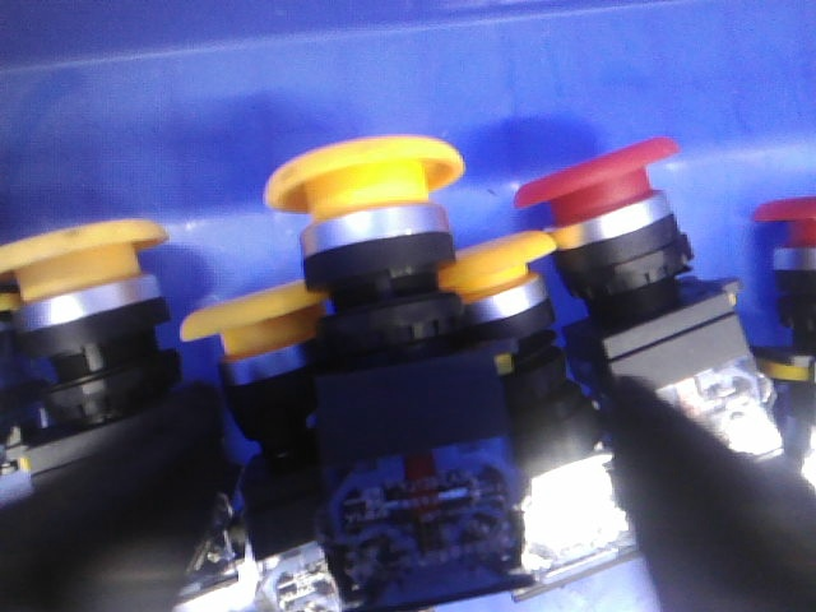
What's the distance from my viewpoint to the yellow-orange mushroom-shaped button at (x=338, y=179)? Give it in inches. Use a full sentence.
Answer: From where the picture was taken, the yellow-orange mushroom-shaped button at (x=338, y=179) is about 4.5 inches away.
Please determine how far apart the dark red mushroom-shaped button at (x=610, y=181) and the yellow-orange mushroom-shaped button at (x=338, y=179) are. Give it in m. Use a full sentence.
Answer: A straight line from the dark red mushroom-shaped button at (x=610, y=181) to the yellow-orange mushroom-shaped button at (x=338, y=179) would be 0.064 meters long.
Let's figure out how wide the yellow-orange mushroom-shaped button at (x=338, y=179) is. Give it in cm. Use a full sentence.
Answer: A gripper closing on the yellow-orange mushroom-shaped button at (x=338, y=179) needs an opening of about 1.3 centimeters.
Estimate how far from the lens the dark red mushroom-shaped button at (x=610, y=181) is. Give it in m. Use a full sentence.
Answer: The dark red mushroom-shaped button at (x=610, y=181) is at a depth of 0.141 meters.
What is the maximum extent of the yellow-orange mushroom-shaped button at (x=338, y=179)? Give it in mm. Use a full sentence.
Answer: At its longest, the yellow-orange mushroom-shaped button at (x=338, y=179) measures roughly 38 millimeters.
